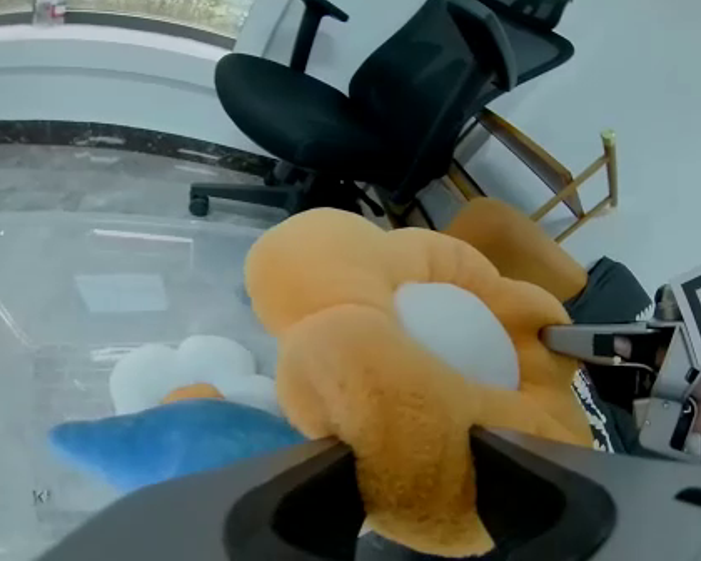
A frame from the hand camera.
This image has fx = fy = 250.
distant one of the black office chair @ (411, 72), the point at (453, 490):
The black office chair @ (411, 72)
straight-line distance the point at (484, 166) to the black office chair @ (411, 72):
546 mm
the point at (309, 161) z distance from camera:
421 mm
